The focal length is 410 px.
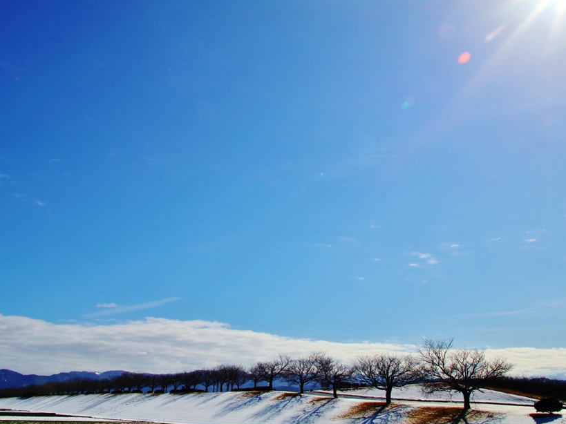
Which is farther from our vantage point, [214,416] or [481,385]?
[214,416]

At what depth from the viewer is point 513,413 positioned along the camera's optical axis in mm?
46679

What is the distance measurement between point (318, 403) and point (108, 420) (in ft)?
107

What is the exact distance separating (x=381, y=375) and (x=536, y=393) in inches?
1325

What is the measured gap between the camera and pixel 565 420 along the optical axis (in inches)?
1649

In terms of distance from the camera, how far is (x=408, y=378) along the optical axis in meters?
69.9

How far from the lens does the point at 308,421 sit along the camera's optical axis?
184ft

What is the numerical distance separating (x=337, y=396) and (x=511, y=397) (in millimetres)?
27843

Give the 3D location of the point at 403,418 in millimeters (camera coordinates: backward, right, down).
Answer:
(-51514, 15019, 26073)

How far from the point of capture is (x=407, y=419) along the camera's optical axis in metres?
51.0

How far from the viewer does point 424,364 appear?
68.9m

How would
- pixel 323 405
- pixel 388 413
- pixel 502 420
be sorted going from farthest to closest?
pixel 323 405 → pixel 388 413 → pixel 502 420

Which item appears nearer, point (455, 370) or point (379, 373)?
point (455, 370)

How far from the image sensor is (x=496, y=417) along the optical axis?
4620 cm

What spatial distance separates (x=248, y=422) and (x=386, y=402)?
67.6ft

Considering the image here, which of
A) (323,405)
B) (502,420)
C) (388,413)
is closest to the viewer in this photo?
(502,420)

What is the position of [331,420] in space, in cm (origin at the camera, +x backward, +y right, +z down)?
(-5524, 646, 2847)

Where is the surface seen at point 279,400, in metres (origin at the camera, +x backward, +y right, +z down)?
(-72.31, -0.70, 33.89)

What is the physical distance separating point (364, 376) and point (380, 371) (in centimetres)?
1133

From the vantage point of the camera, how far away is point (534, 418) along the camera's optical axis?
4359 cm

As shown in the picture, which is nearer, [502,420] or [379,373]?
[502,420]

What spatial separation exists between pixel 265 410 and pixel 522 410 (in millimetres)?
36979

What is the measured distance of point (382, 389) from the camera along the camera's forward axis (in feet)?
221
